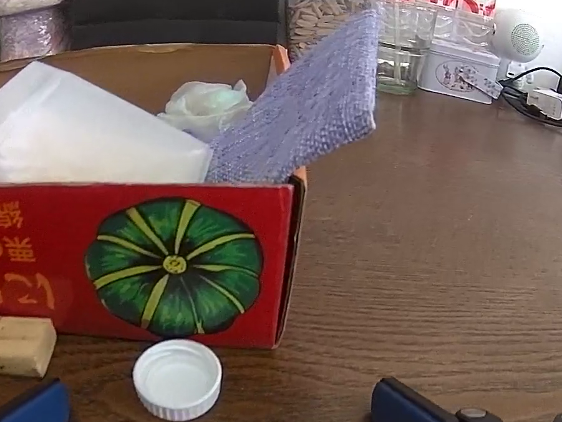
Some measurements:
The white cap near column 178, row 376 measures 1in across.
